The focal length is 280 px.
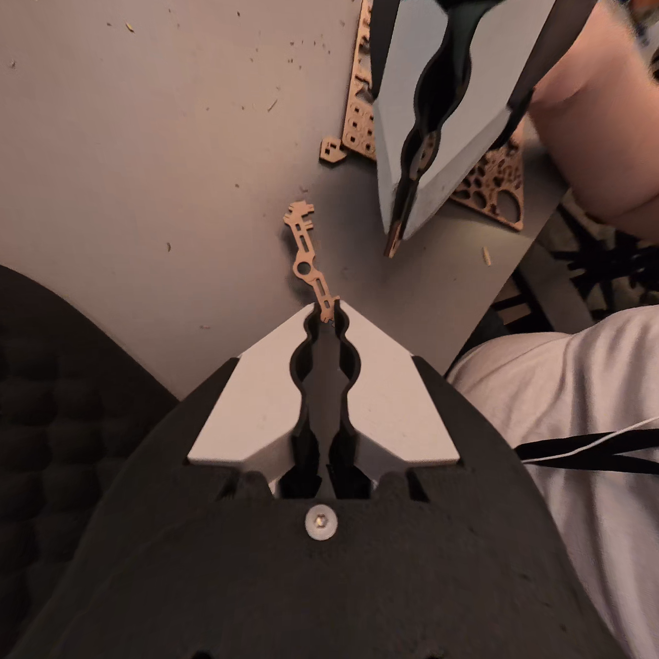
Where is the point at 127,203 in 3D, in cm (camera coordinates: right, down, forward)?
(-10.1, -6.3, 13.8)

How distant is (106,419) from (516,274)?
50.3 centimetres

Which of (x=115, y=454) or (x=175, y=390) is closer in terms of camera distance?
(x=115, y=454)

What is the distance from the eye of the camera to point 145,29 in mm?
154

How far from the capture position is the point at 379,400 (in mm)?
79

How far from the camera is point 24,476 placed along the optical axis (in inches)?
3.81

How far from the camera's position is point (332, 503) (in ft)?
0.173

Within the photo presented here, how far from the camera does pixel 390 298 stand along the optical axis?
0.620 feet

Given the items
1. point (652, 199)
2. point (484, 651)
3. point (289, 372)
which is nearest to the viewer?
point (484, 651)

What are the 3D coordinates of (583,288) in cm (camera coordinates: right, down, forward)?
(109.0, -17.4, 118.6)

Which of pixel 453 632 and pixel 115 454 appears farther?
pixel 115 454

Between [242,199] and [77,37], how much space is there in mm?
108

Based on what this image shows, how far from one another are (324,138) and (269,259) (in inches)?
3.71

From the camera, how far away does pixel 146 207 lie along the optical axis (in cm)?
14.1

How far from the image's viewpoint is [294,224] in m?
0.157

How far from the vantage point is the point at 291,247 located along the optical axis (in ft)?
0.551

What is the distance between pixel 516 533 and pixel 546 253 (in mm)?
524

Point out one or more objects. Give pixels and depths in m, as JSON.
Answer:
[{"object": "grey tabletop", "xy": [142, 142], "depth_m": 0.145}]
